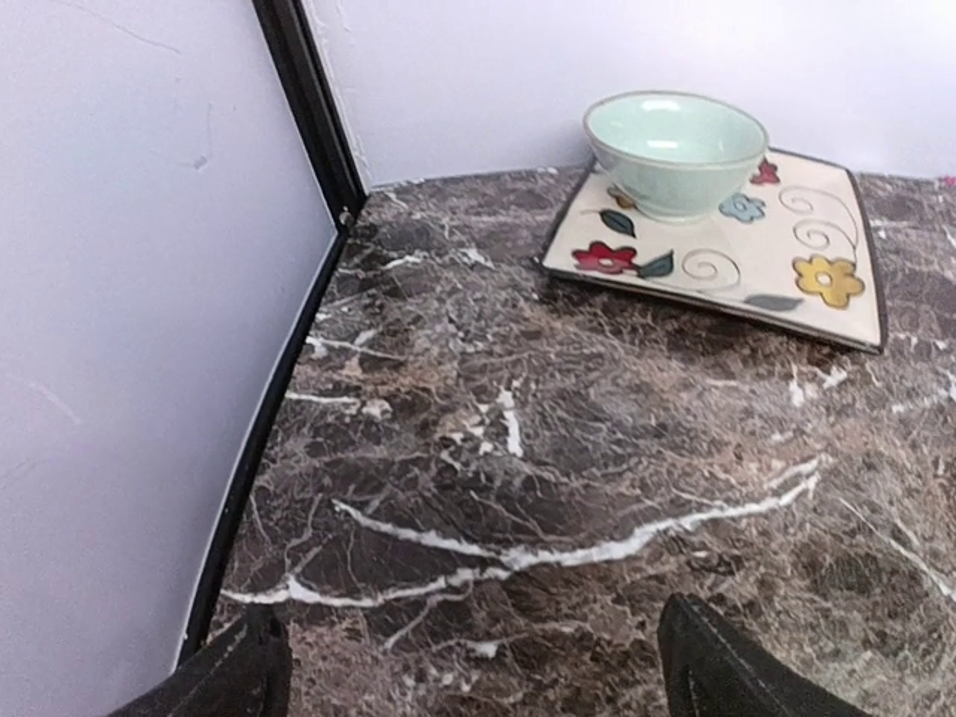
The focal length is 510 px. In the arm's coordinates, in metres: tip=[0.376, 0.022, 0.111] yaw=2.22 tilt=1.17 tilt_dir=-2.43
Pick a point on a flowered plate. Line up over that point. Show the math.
Flowered plate: pixel (807, 262)
Spot straight below the gripper: (515, 684)
Offset right in the picture: about 0.201 m
Offset up in the picture: about 0.203 m
Picture right, in the arm's axes = (cos(yaw), sin(yaw)) = (cos(2.22), sin(2.22)) = (-0.605, 0.797)
Picture up, in the arm's axes = (-sin(yaw), cos(yaw)) = (-0.797, -0.605)
Move = offset right * picture right + offset up * picture up = 0.201 * (-0.605, 0.797) + 0.203 * (-0.797, -0.605) = (-0.283, 0.037) m
Target = tip + move = (0.376, 0.022) + (-0.283, 0.037) = (0.093, 0.059) m
Distance to move = sqrt((-0.283)^2 + 0.037^2) = 0.285 m
Lined up before moving (within 0.02 m)? 0.285 >= 0.02, so no
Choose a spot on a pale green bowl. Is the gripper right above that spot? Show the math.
Pale green bowl: pixel (675, 150)
Spot straight below the gripper: (515, 684)
Offset right in the picture: about 0.138 m
Offset up in the picture: about 0.297 m
Picture right, in the arm's axes = (cos(yaw), sin(yaw)) = (cos(2.22), sin(2.22)) = (-0.605, 0.797)
Picture up, in the arm's axes = (-sin(yaw), cos(yaw)) = (-0.797, -0.605)
Move = offset right * picture right + offset up * picture up = 0.138 * (-0.605, 0.797) + 0.297 * (-0.797, -0.605) = (-0.320, -0.070) m
Target = tip + move = (0.376, 0.022) + (-0.320, -0.070) = (0.056, -0.048) m
Distance to move = sqrt((-0.320)^2 + (-0.070)^2) = 0.328 m
Lined up (within 0.02 m)? 0.328 >= 0.02, so no
